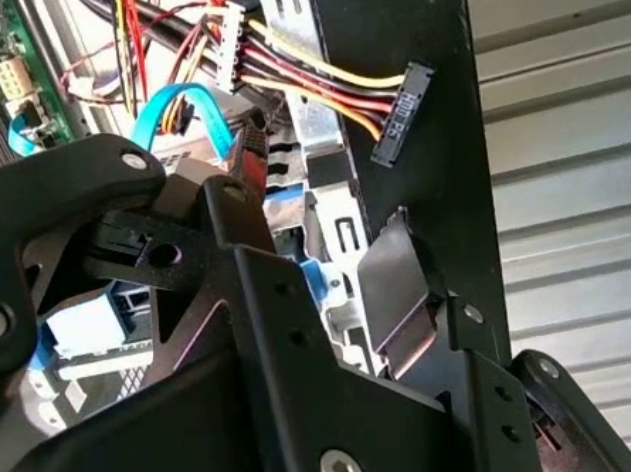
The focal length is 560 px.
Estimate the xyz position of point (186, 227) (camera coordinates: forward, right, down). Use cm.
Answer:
(10.6, -2.5, -0.2)

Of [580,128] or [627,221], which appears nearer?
[580,128]

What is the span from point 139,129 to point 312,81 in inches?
2.28

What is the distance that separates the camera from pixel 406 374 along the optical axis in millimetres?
119

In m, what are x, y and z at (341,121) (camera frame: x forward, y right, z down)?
(0.151, 0.007, -0.031)

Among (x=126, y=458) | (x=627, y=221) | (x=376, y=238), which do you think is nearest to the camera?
(x=126, y=458)

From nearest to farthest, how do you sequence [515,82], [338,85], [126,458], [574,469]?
[126,458] < [574,469] < [338,85] < [515,82]

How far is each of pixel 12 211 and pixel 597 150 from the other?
333 millimetres

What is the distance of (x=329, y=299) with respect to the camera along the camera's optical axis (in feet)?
0.625

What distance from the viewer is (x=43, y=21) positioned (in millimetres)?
290

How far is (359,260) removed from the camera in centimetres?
17.2

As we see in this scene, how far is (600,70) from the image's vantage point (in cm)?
31.4

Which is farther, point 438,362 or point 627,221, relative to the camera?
point 627,221

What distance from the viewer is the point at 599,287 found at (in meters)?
0.379

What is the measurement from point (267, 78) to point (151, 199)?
0.057 m

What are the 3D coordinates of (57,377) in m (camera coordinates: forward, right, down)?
(0.210, -0.100, 0.055)

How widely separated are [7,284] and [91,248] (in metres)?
0.032

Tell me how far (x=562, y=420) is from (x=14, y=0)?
31.1 centimetres

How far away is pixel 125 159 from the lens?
105mm

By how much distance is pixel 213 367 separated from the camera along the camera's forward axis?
0.077 metres

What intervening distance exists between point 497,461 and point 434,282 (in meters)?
0.054

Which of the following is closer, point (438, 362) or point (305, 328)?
point (305, 328)

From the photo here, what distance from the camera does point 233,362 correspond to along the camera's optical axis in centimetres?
8.0
